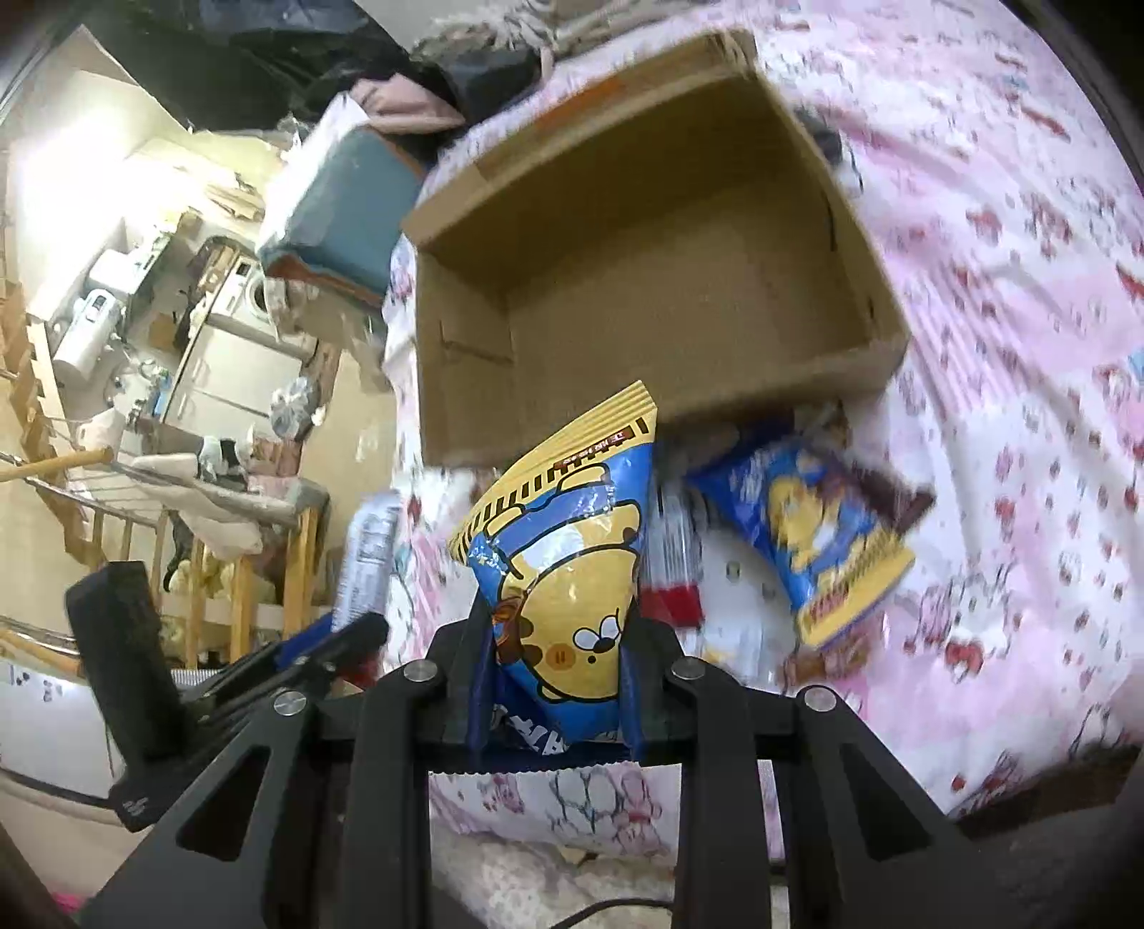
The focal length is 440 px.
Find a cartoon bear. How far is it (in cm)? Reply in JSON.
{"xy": [565, 592], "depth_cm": 9.6}
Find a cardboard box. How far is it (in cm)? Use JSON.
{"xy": [665, 230], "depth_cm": 29.1}
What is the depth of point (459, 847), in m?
0.311
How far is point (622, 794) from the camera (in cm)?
22.0
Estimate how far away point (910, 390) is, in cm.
19.0
